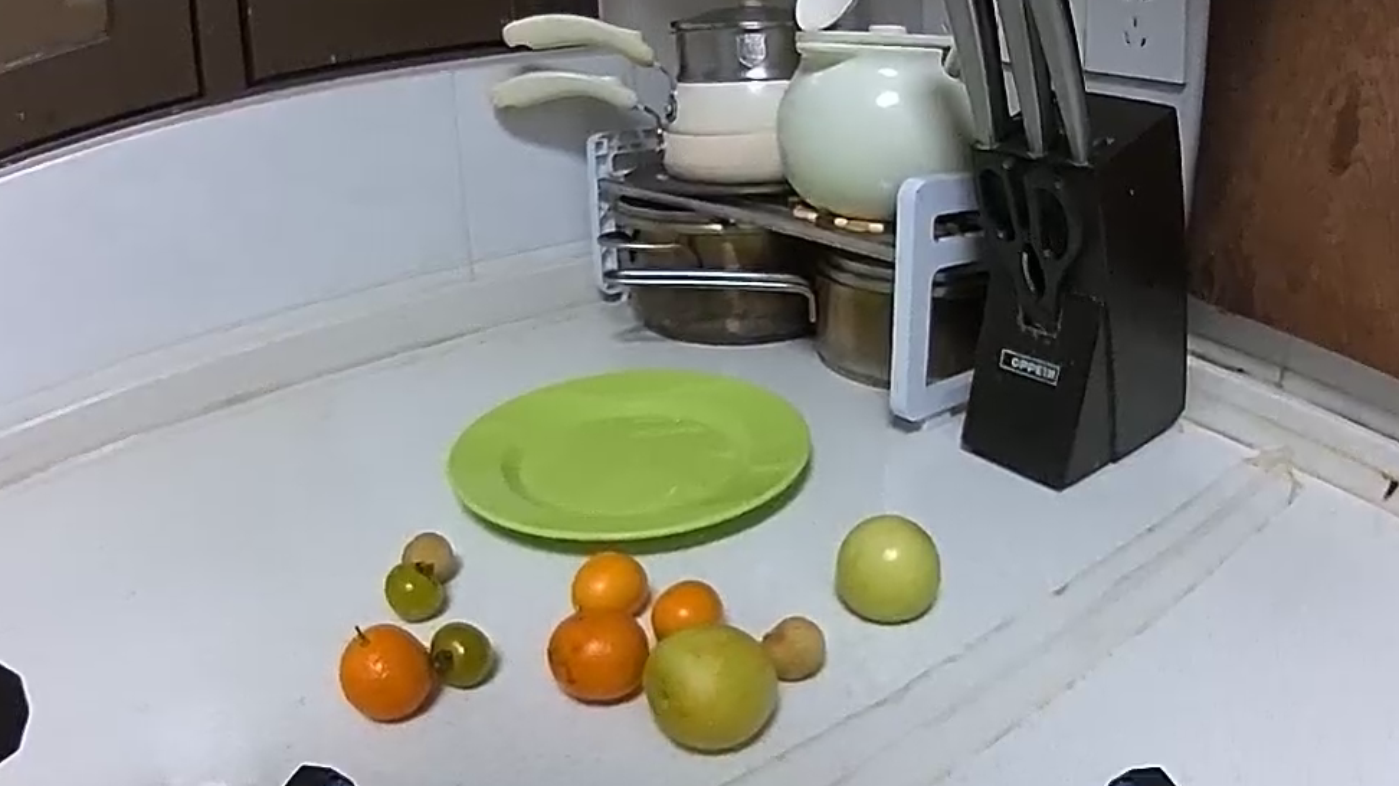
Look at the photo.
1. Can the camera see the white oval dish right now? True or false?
false
2. Point to a green apple, then give the depth in inches. Don't guess: give "N/A" if it isn't shown.
x=887, y=570, 15.5 inches
3. Locate a yellow-green pear with one point. Don't guess: give "N/A" if it isn't shown.
x=711, y=688
